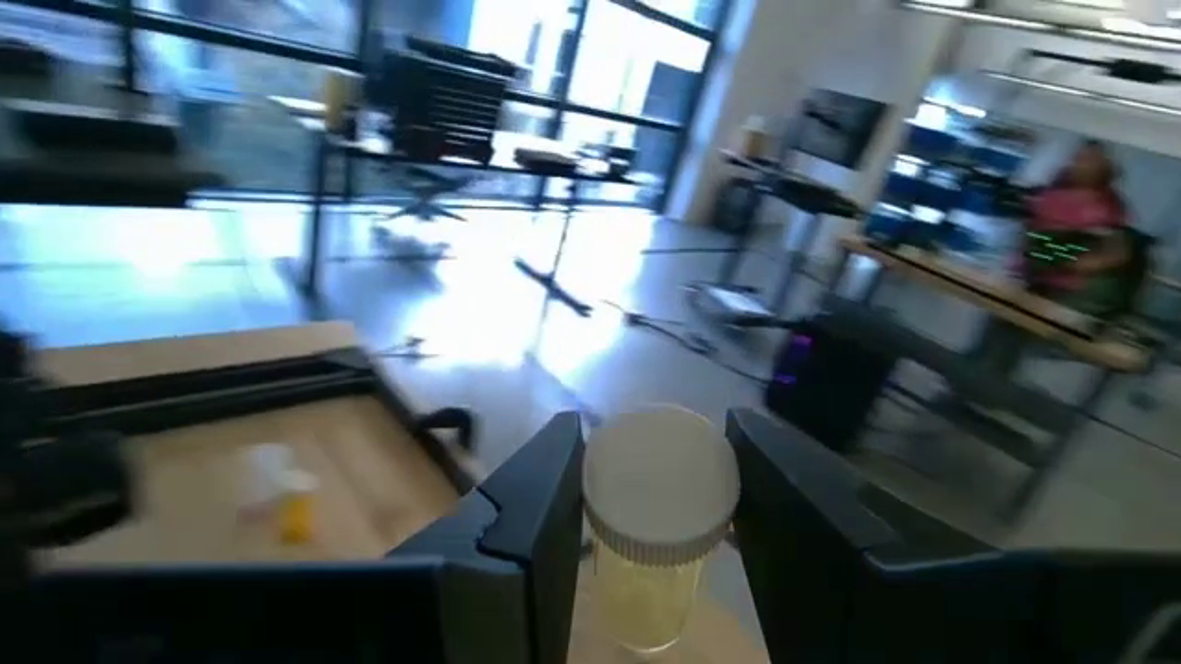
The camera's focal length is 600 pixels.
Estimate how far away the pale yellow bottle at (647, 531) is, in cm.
9.1
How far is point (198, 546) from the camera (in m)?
0.490
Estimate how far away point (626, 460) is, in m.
0.095
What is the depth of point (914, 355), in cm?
263.3
